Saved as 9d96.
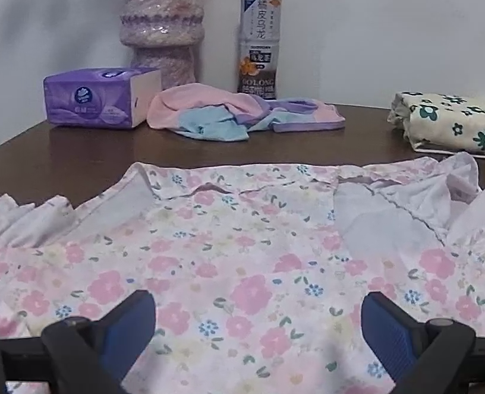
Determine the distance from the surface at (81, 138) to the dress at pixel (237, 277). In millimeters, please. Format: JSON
{"estimate_mm": 340}
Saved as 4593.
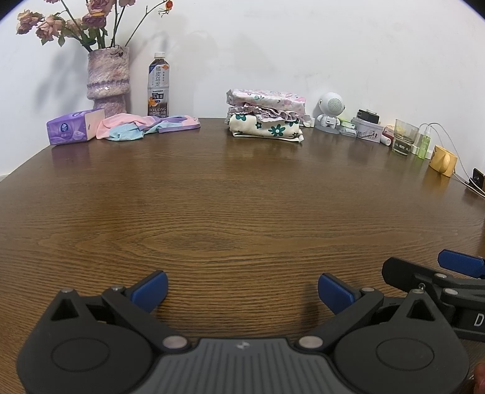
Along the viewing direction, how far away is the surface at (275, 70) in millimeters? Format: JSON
{"estimate_mm": 649}
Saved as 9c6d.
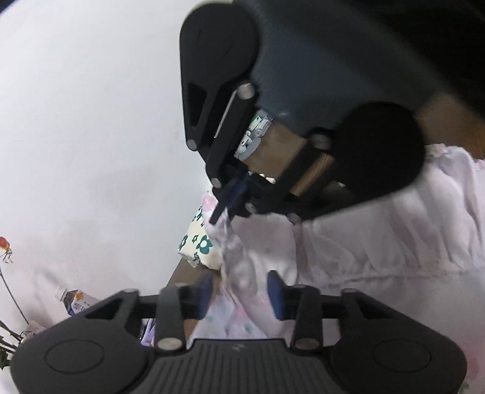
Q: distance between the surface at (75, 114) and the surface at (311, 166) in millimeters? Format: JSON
{"estimate_mm": 570}
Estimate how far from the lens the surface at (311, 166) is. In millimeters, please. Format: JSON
{"estimate_mm": 102}
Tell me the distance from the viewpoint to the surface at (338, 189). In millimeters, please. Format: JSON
{"estimate_mm": 103}
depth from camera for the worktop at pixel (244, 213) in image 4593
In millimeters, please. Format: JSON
{"estimate_mm": 241}
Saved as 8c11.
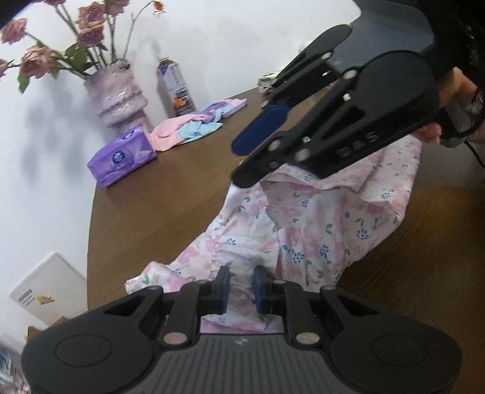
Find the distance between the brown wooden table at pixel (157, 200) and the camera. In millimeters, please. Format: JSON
{"estimate_mm": 304}
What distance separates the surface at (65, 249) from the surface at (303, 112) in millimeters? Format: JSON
{"estimate_mm": 861}
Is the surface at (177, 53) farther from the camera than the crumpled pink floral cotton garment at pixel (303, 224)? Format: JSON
{"estimate": true}
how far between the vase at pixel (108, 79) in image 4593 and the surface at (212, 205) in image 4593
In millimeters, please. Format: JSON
{"estimate_mm": 533}
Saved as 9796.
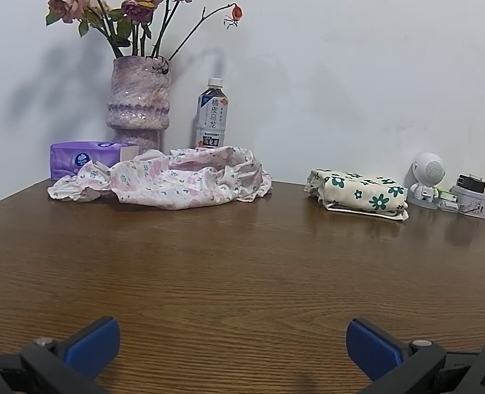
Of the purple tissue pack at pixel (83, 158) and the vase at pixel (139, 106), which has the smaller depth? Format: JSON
{"estimate": "purple tissue pack"}
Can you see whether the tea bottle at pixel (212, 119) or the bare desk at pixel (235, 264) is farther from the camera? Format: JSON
{"estimate": "tea bottle"}
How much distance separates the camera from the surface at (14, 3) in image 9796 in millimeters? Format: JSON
{"estimate_mm": 685}
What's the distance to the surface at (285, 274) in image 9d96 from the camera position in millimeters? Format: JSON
{"estimate_mm": 259}
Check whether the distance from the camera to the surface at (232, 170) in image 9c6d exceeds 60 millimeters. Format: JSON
{"estimate": true}
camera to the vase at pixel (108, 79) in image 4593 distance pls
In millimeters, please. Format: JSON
{"estimate_mm": 497}
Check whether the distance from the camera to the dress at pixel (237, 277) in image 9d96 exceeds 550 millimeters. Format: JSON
{"estimate": false}
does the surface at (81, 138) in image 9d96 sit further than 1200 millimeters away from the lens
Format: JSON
{"estimate": false}
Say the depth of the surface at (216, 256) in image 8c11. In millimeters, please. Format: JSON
{"estimate_mm": 173}
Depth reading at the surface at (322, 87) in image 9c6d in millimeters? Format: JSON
{"estimate_mm": 80}
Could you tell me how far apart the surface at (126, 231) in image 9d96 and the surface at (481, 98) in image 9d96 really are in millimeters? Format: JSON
{"estimate_mm": 656}
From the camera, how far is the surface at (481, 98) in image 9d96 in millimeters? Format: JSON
{"estimate_mm": 683}
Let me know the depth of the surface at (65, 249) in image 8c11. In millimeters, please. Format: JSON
{"estimate_mm": 630}
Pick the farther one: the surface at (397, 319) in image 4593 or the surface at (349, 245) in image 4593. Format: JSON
{"estimate": "surface at (349, 245) in image 4593"}
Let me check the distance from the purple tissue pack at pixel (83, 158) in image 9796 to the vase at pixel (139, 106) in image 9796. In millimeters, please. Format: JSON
{"estimate_mm": 167}
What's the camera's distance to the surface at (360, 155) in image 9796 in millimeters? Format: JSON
{"estimate_mm": 808}
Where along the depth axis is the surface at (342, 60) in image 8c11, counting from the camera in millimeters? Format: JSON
{"estimate_mm": 104}
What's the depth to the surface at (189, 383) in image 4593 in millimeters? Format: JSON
{"estimate_mm": 40}
